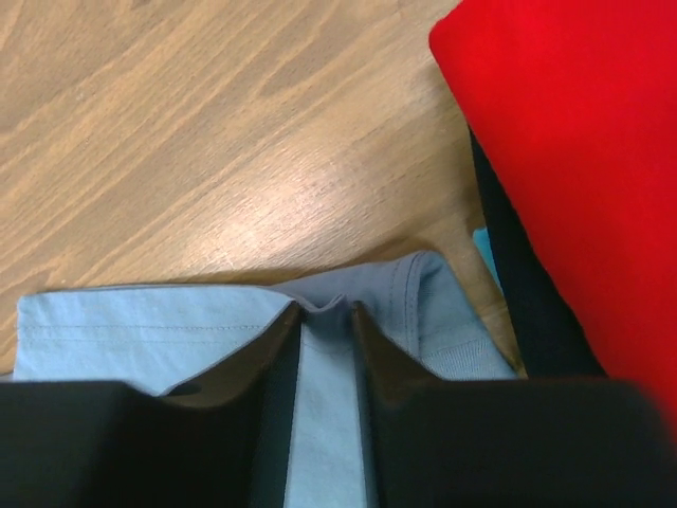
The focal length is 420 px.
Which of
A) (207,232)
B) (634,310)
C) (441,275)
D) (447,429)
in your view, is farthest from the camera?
(207,232)

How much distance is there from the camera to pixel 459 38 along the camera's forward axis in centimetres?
9.9

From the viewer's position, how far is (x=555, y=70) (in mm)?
90

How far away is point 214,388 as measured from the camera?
3.00 inches

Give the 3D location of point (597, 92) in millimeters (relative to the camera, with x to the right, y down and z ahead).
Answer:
(54, -35, 87)

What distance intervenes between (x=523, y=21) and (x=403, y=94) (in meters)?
0.06

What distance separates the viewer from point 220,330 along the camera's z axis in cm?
18.6

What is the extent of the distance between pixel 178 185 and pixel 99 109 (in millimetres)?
48

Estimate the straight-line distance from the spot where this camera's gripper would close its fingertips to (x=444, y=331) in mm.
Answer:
49

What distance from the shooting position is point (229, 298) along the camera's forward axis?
0.597ft

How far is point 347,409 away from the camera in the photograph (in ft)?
0.59

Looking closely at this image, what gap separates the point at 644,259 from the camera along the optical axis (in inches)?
3.43

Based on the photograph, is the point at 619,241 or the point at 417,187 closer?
the point at 619,241

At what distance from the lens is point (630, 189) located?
8.8 cm

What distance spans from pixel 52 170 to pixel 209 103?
0.293 ft

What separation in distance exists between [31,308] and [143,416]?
216 millimetres

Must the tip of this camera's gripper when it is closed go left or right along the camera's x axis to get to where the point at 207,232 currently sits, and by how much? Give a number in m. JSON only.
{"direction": "left", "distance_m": 0.053}

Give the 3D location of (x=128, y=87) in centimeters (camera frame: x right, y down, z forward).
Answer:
(-9.0, -7.1, 17.4)

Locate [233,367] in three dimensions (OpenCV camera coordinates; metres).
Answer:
(-0.023, 0.024, 0.089)

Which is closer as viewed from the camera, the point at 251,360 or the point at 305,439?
the point at 251,360

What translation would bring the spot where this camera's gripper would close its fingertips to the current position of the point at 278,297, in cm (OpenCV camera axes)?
(-2.0, -0.2, 2.3)

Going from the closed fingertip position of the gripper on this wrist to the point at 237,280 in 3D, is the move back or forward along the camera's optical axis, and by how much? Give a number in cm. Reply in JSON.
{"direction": "forward", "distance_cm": 3.7}

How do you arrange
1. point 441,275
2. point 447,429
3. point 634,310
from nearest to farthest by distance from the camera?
point 447,429
point 634,310
point 441,275

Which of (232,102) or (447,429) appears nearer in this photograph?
(447,429)

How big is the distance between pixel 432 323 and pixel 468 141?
6.9 centimetres

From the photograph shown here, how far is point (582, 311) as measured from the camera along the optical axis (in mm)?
100
